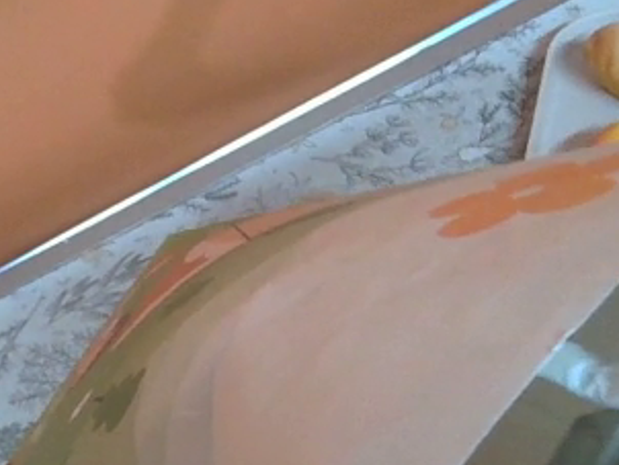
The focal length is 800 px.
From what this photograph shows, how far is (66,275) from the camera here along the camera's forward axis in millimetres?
465

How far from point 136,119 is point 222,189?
69mm

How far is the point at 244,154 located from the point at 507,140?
0.15 m

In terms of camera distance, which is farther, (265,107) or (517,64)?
(265,107)

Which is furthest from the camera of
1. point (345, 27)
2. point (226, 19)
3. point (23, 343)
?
point (345, 27)

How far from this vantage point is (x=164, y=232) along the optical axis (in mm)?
469

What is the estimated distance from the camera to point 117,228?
48.5 cm

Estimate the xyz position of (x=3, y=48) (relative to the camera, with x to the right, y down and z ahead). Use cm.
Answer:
(-16.5, -10.0, 41.9)

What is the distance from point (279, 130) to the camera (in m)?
0.51

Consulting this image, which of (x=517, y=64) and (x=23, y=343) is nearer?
(x=23, y=343)

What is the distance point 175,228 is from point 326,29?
0.512ft

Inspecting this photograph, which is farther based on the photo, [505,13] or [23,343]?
[505,13]

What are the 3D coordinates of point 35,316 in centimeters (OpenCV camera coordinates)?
(-16.0, 4.9, 45.1)

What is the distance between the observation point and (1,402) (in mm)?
418

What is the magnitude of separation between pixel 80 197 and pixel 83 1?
0.13 m

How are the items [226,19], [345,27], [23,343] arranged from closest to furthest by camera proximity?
[23,343] → [226,19] → [345,27]

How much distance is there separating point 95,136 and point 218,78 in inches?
3.27

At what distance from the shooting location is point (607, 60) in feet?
1.44

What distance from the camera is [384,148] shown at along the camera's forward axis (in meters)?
0.47

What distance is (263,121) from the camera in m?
0.53

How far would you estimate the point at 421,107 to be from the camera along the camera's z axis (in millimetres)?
485

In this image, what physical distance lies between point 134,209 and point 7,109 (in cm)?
9.8

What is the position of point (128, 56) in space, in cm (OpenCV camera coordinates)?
(-10.5, -10.2, 45.8)
